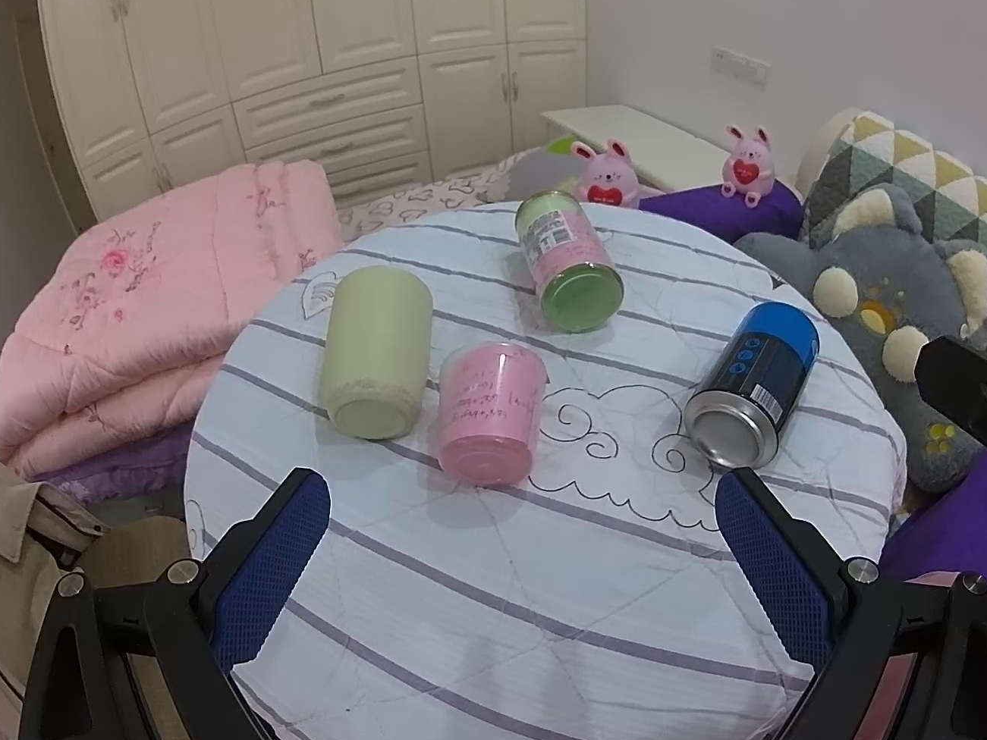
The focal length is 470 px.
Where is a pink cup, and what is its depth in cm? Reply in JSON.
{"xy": [490, 414], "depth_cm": 25.2}
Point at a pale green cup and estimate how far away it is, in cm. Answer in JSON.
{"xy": [377, 355], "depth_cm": 28.4}
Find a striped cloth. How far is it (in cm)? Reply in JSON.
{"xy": [529, 597], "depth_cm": 22.0}
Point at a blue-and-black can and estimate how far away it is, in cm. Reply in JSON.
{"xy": [753, 396], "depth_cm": 24.0}
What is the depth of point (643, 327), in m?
0.38
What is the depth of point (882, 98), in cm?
75.8
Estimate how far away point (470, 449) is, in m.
0.25
